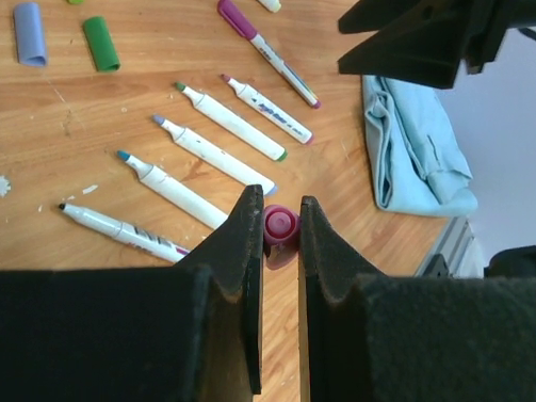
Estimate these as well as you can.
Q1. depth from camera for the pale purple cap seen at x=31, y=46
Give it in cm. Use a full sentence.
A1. The estimated depth of the pale purple cap seen at x=31, y=46 from the camera is 20.3 centimeters.

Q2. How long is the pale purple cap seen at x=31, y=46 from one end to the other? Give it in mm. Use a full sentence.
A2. At full length, the pale purple cap seen at x=31, y=46 measures close to 32 millimeters.

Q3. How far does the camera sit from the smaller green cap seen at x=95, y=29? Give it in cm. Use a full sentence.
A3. Measured from the camera, the smaller green cap seen at x=95, y=29 is 23.7 centimeters away.

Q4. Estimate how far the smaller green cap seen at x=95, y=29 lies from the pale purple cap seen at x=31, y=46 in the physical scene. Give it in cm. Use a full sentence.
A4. The pale purple cap seen at x=31, y=46 and the smaller green cap seen at x=95, y=29 sit about 4.2 centimeters from each other.

